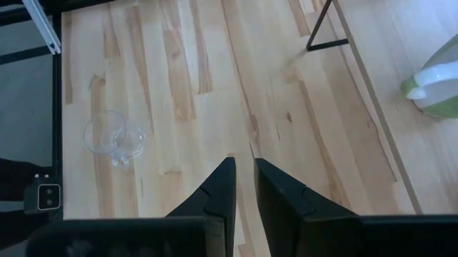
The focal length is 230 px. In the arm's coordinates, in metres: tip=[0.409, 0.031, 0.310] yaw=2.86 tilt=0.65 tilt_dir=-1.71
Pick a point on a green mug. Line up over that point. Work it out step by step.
Green mug: at (428, 91)
Going straight down, the gripper lands at: (252, 188)
Error right in the image: about 0.193 m
Error up in the image: about 0.098 m
Image right, in the arm's axes = (cos(yaw), sin(yaw)) = (cos(2.86), sin(2.86)) = (-0.961, 0.278)
Image up, in the arm's axes = (-sin(yaw), cos(yaw)) = (-0.278, -0.961)
Move = error right * image right + error up * image up = 0.193 * (-0.961, 0.278) + 0.098 * (-0.278, -0.961) = (-0.213, -0.041) m
New position = tip + move = (0.409, 0.031) + (-0.213, -0.041) = (0.196, -0.010) m
Distance to move = sqrt((-0.213)^2 + (-0.041)^2) = 0.217 m
Lined up before moving (within 0.02 m)? 0.217 >= 0.02, so no
